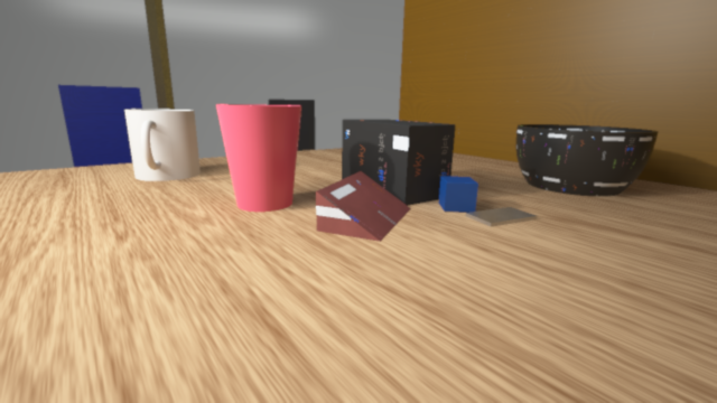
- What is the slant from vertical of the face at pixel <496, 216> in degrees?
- 89°
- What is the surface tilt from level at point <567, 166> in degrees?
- 75°
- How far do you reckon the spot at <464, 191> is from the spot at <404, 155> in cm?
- 7.3 centimetres
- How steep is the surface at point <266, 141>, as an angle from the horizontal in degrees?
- 83°
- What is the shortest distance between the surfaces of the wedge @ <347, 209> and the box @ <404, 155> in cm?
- 0.6 centimetres
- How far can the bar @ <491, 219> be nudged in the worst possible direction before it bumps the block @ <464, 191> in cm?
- 0.5 centimetres
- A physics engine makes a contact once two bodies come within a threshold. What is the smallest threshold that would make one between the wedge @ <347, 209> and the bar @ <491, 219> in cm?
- 5.7 centimetres
